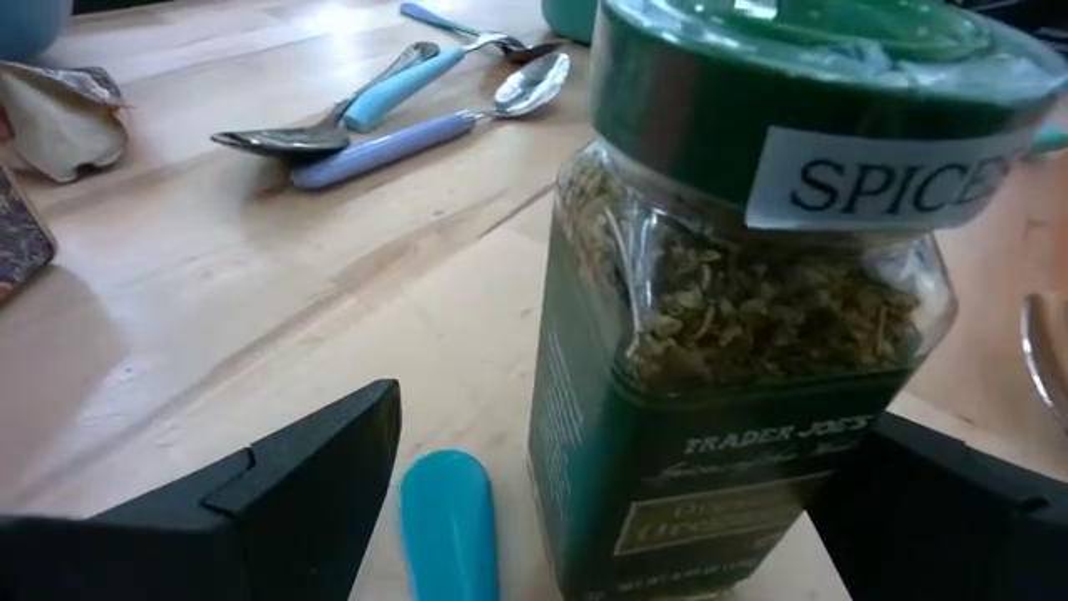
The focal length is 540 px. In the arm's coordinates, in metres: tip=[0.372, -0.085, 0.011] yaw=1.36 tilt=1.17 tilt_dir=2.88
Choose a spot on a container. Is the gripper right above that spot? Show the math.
Container: pixel (818, 127)
Spot straight below the gripper: (567, 483)
Offset right in the image: about 0.006 m
Offset up in the image: about -0.025 m (as if seen from straight overhead; perspective puts the point's pixel above the landing spot)
Image right, in the arm's axes = (cos(yaw), sin(yaw)) = (cos(1.36), sin(1.36)) = (0.209, 0.978)
Image up, in the arm's axes = (-sin(yaw), cos(yaw)) = (-0.978, 0.209)
Move = offset right * image right + offset up * image up = 0.006 * (0.209, 0.978) + (-0.025) * (-0.978, 0.209) = (0.026, 0.001) m
New position = tip + move = (0.372, -0.085) + (0.026, 0.001) = (0.398, -0.084) m
Distance to move = sqrt(0.026^2 + 0.001^2) = 0.026 m
Lined up (within 0.02 m)? 0.026 >= 0.02, so no
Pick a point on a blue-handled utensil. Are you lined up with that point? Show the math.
Blue-handled utensil: pixel (446, 494)
Spot straight below the gripper: (567, 483)
Offset right in the image: about -0.028 m
Offset up in the image: about -0.007 m
Image right, in the arm's axes = (cos(yaw), sin(yaw)) = (cos(1.36), sin(1.36)) = (0.209, 0.978)
Image up, in the arm's axes = (-sin(yaw), cos(yaw)) = (-0.978, 0.209)
Move = offset right * image right + offset up * image up = -0.028 * (0.209, 0.978) + (-0.007) * (-0.978, 0.209) = (0.001, -0.029) m
New position = tip + move = (0.372, -0.085) + (0.001, -0.029) = (0.373, -0.114) m
Distance to move = sqrt(0.001^2 + (-0.029)^2) = 0.029 m
Lined up (within 0.02 m)? 0.029 >= 0.02, so no
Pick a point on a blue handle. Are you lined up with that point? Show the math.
Blue handle: pixel (394, 90)
Spot straight below the gripper: (567, 483)
Offset right in the image: about -0.080 m
Offset up in the image: about 0.204 m
Image right, in the arm's axes = (cos(yaw), sin(yaw)) = (cos(1.36), sin(1.36)) = (0.209, 0.978)
Image up, in the arm's axes = (-sin(yaw), cos(yaw)) = (-0.978, 0.209)
Move = offset right * image right + offset up * image up = -0.080 * (0.209, 0.978) + 0.204 * (-0.978, 0.209) = (-0.216, -0.036) m
New position = tip + move = (0.372, -0.085) + (-0.216, -0.036) = (0.156, -0.121) m
Distance to move = sqrt((-0.216)^2 + (-0.036)^2) = 0.219 m
Lined up (within 0.02 m)? 0.219 >= 0.02, so no
